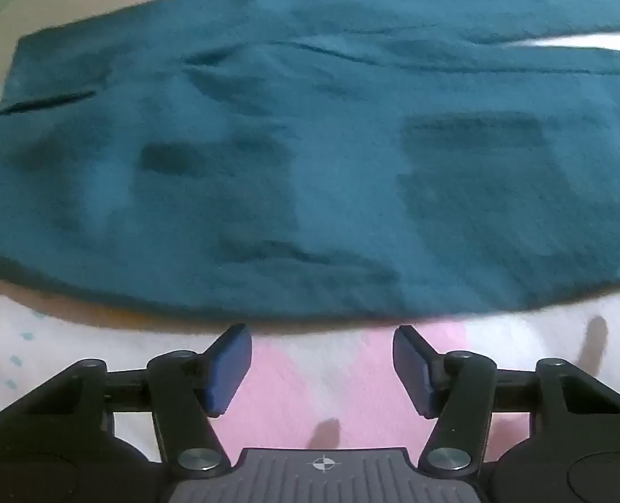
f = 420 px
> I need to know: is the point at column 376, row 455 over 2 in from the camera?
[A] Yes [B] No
[A] Yes
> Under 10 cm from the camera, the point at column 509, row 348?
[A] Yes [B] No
[B] No
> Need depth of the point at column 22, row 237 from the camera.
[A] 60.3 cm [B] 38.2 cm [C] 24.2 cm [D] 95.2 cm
[C] 24.2 cm
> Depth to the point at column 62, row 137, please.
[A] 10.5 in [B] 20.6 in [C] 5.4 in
[A] 10.5 in
